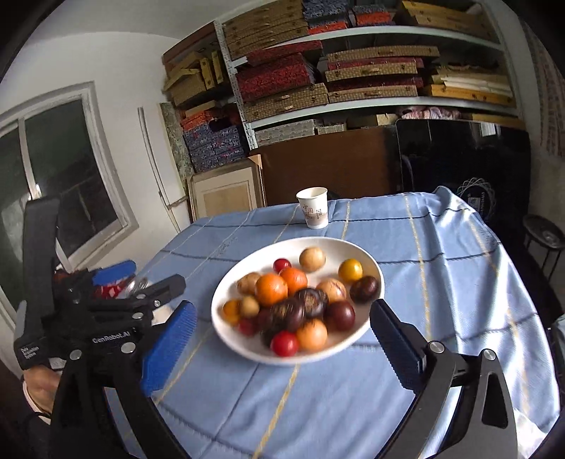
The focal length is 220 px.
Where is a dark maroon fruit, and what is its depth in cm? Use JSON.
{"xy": [363, 289], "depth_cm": 27.2}
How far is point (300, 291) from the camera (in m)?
0.256
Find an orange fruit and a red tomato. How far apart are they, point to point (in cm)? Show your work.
Orange fruit: pixel (271, 289), depth ≈ 27.3 cm
Red tomato: pixel (285, 343), depth ≈ 20.6 cm
Gap in the image plane ≈ 4.7 cm
Depth gap = 27.3 - 20.6 = 6.7 cm
Distance = √(gap in the image plane² + depth gap²) = √(4.7² + 6.7²) = 8.2 cm
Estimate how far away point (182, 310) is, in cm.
9.8
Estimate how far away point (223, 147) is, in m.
1.481
